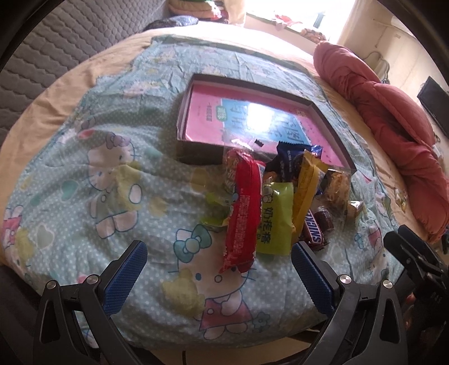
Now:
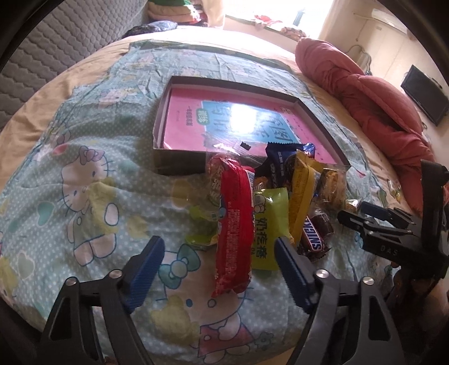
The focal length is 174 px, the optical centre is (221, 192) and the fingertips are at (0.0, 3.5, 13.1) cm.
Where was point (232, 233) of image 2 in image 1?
[242, 215]
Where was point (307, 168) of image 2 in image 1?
[313, 167]
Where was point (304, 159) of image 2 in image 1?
[311, 158]
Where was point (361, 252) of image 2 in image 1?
[359, 251]
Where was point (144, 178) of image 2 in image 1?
[167, 164]
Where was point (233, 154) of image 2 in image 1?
[247, 150]
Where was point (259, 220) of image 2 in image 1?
[266, 209]
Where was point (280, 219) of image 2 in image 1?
[284, 209]
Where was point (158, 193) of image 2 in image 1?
[179, 179]
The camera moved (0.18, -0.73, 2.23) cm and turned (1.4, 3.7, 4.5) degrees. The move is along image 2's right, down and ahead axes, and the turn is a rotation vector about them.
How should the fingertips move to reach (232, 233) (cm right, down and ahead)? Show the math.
Same point in image 1: (242, 215)
Lens distortion: small
Corrected for the turn = (242, 215) rotated by (-1.4, -3.7, -4.5) degrees = (233, 218)
Parallax in y = 218 - 233 = -15 px
Pixels from centre = 218 - 192 = 26 px
Depth = (focal length * move down - pixels from centre * move ahead) / parallax = (174 * (-0.73) - 26 * 2.23) / (-15) = (-127.02 - 57.98) / (-15) = -185 / (-15) = 12.3 cm
Right of the camera = (x - centre x) * depth / focal length = (232 - 221) * 12.3 / 174 = 0.8 cm
Down from the camera = (y - centre y) * depth / focal length = (233 - 192) * 12.3 / 174 = 2.9 cm
From the fingertips = (right, down, depth) - fingertips = (0.8, 2.9, 12.3) - (0.0, 3.5, 13.1) = (0.8, -0.6, -0.8) cm
Is that point where the fingertips would close? yes
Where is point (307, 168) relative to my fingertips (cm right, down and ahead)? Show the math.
Same point in image 1: (313, 167)
Lens distortion: too large to triangulate
Depth by eye ~ 15.7 cm
Right of the camera ~ 8.7 cm
Down from the camera ~ -2.4 cm
From the fingertips = (right, down, depth) - fingertips = (8.7, -2.4, 15.7) - (0.0, 3.5, 13.1) = (8.7, -5.9, 2.6) cm
Is that point where the fingertips would close? no
